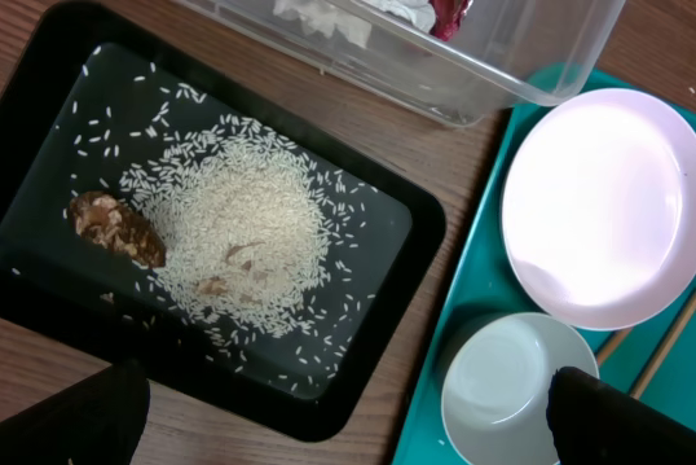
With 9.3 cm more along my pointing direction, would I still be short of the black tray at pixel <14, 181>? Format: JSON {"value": true}
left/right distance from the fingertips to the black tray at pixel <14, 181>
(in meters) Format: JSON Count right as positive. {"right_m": -0.212}
